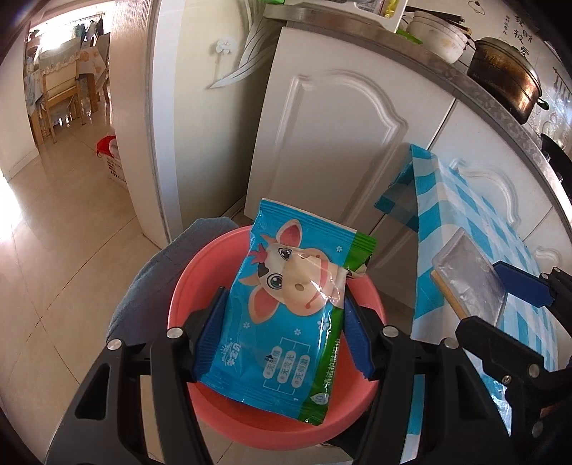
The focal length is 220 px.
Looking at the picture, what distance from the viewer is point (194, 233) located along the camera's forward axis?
23.9cm

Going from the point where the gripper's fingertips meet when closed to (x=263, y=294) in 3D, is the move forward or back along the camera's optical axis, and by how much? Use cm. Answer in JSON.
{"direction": "back", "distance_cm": 2.2}

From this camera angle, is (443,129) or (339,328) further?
(443,129)

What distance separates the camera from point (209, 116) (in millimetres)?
465

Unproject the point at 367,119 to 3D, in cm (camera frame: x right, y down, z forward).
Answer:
(18.2, -24.4, 39.7)

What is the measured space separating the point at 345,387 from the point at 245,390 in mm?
157

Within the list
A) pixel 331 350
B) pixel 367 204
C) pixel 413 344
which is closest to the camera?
pixel 413 344

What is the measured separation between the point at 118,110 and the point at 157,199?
0.251 m

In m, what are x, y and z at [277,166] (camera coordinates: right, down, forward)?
(-0.014, -0.186, 0.592)

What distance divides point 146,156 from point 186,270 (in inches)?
13.13

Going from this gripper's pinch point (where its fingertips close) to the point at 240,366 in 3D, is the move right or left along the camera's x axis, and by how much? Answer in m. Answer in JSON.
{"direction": "left", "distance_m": 0.019}

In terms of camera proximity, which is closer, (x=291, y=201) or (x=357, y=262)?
(x=357, y=262)

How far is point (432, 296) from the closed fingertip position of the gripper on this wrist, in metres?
0.146

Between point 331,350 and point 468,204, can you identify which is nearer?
point 331,350

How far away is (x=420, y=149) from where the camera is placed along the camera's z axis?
1.202 ft

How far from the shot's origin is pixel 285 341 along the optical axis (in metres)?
0.093

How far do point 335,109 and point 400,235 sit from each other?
36.4 centimetres

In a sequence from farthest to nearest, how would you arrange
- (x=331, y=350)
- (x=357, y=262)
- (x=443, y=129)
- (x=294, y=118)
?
(x=294, y=118) → (x=443, y=129) → (x=357, y=262) → (x=331, y=350)

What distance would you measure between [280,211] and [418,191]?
0.996 ft

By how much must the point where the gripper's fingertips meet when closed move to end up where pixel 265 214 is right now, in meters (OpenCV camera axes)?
(-0.010, -0.046, 0.002)

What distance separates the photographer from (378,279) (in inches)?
26.88

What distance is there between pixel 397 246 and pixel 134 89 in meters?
0.735

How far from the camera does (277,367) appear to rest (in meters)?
0.086

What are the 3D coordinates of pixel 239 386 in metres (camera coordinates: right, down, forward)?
(-0.019, 0.069, 0.081)

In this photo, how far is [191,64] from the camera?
12.41 inches

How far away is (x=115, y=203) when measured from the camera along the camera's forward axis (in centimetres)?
79.6

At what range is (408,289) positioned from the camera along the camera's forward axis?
648 mm
